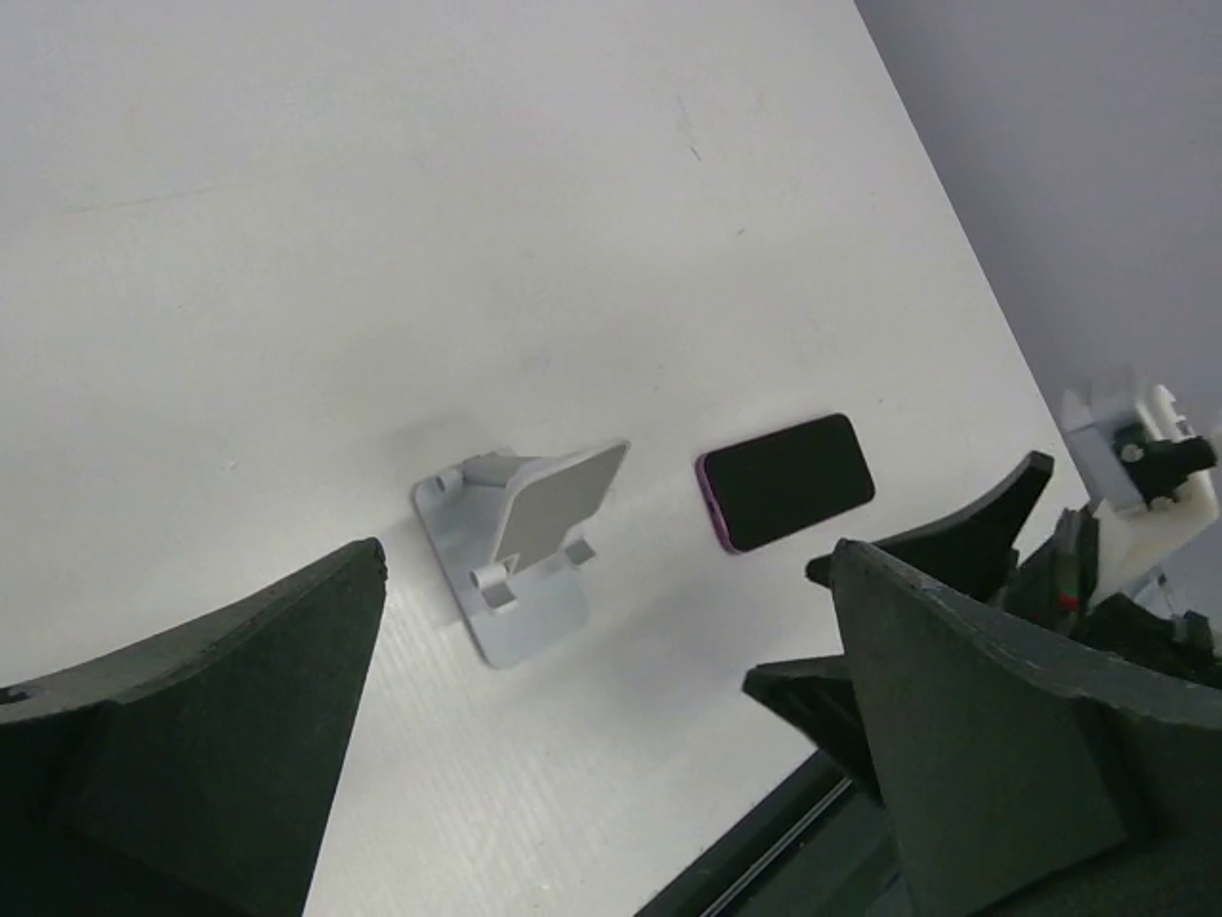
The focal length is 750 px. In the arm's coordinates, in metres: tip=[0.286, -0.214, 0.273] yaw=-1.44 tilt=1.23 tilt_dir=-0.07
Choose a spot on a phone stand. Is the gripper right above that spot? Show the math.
Phone stand: at (503, 514)
Going straight down, the gripper lands at: (352, 638)
Error right in the image ≈ 0.036 m
Error up in the image ≈ 0.046 m
Image right, in the arm's axes = (cos(yaw), sin(yaw)) = (cos(-1.44), sin(-1.44)) = (0.130, -0.991)
Image up, in the arm's axes = (-sin(yaw), cos(yaw)) = (0.991, 0.130)
Move = error right × image right + error up × image up = 0.036 × (0.130, -0.991) + 0.046 × (0.991, 0.130) = (0.050, -0.030) m
Goal = tip + move = (0.286, -0.214) + (0.050, -0.030) = (0.336, -0.244) m
Length of the move = √(0.050² + (-0.030)²) = 0.058 m
Lined up (within 0.02 m)? 0.058 ≥ 0.02, so no
